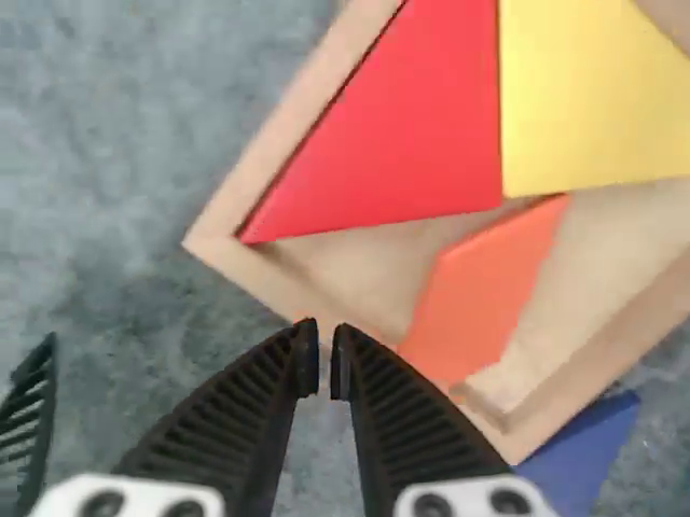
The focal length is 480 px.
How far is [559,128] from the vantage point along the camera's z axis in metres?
0.12

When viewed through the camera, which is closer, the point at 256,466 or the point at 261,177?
the point at 256,466

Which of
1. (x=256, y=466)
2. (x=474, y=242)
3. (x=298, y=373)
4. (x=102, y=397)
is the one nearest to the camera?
(x=256, y=466)

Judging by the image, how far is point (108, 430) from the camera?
163mm

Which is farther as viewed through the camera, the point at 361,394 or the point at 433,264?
the point at 433,264

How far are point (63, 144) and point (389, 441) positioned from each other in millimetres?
115

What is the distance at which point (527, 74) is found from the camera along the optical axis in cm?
11.4

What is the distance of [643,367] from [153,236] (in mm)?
152

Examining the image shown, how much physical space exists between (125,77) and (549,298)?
13.1 centimetres

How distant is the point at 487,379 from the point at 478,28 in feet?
0.33

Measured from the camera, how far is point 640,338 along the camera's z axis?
0.448 feet

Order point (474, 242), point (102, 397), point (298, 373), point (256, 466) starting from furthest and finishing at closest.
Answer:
1. point (102, 397)
2. point (474, 242)
3. point (298, 373)
4. point (256, 466)

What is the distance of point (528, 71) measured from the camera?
11.4cm

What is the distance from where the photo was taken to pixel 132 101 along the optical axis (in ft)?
0.42

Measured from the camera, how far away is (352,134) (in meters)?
0.12

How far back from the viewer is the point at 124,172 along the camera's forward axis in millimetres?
134

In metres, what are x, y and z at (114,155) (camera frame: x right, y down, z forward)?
(-0.066, -0.028, 0.133)

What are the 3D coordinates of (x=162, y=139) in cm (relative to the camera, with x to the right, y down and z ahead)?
(-5.2, -3.2, 13.1)

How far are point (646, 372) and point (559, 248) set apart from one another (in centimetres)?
5.2

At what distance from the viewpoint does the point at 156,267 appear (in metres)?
0.14

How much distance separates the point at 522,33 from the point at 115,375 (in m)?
0.15

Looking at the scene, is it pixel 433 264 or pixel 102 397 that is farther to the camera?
pixel 102 397

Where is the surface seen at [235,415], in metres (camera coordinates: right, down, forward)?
(-0.022, 0.029, 0.090)
